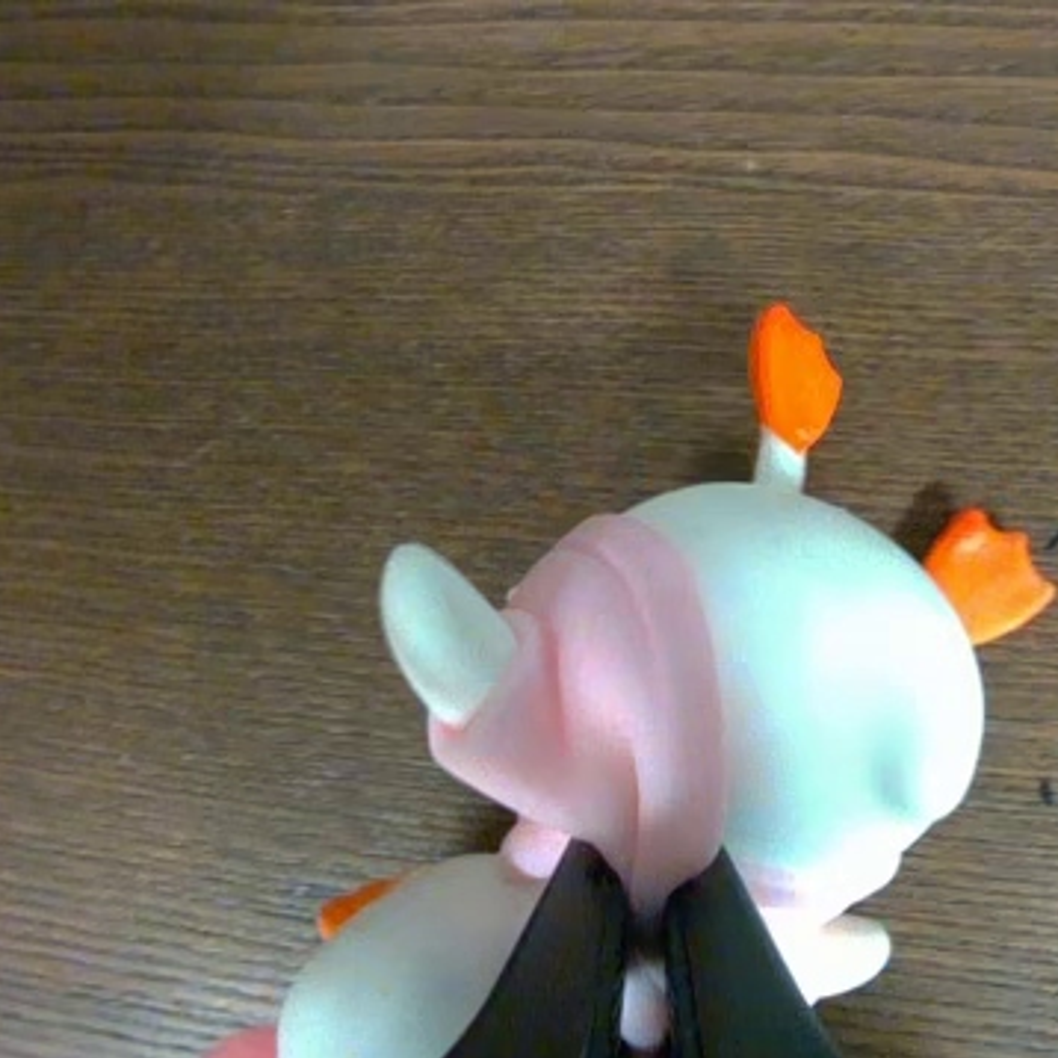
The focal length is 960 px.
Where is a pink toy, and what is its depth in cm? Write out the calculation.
Location: (707, 695)
Edge pixels: (385, 620), (902, 847)
Apparent size = sqrt((902 - 385)^2 + (847 - 620)^2) = 565 px
Actual size ≈ 5.9 cm
Depth = focal length * actual size / apparent size = 960 * 5.9 / 565 = 10.0 cm
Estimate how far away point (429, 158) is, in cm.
15.8
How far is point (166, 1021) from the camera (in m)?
0.152
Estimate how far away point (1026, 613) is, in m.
0.131
